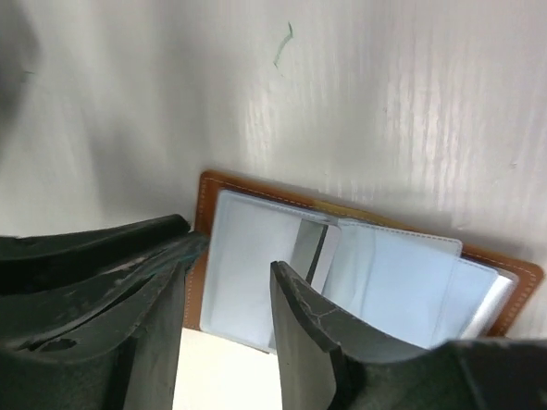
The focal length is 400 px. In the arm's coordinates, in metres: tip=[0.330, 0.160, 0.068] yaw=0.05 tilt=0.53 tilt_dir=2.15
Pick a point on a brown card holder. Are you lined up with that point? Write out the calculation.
Brown card holder: at (217, 180)
Where the gripper would land: (261, 208)
Offset right in the picture ≈ -0.023 m
Offset up in the picture ≈ 0.011 m
Picture right, in the arm's axes = (cos(yaw), sin(yaw)) = (cos(0.05), sin(0.05)) = (0.999, 0.050)
Picture up, in the arm's axes = (-sin(yaw), cos(yaw)) = (-0.050, 0.999)
Move = offset right × picture right + offset up × picture up = -0.023 × (0.999, 0.050) + 0.011 × (-0.050, 0.999) = (-0.024, 0.010) m
New position = tip + move = (0.330, 0.160) + (-0.024, 0.010) = (0.306, 0.170) m
Length of the move = √((-0.024)² + 0.010²) = 0.026 m
Lined up (within 0.02 m)? 0.026 ≥ 0.02, so no
